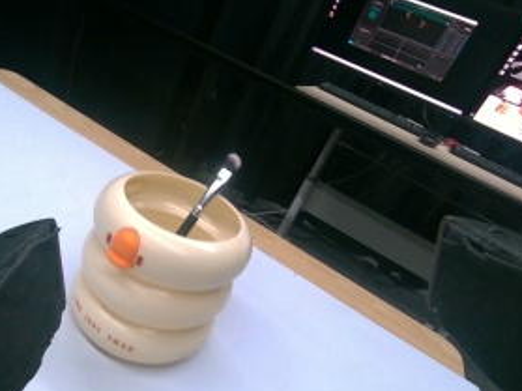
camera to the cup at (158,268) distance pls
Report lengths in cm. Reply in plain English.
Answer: From the lens, the cup at (158,268) is about 22 centimeters away.
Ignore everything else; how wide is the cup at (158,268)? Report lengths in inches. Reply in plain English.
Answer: The physical width of the cup at (158,268) comes out to 4 inches.
